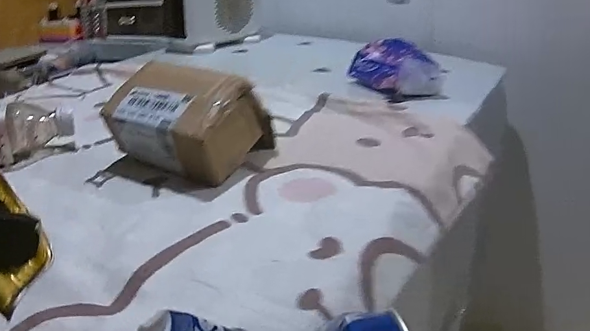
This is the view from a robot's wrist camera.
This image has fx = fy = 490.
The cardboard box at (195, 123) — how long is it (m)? 0.158 metres
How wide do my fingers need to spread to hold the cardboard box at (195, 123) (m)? 0.096 metres
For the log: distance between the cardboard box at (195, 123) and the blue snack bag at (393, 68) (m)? 0.368 metres
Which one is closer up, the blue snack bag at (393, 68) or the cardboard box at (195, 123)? the cardboard box
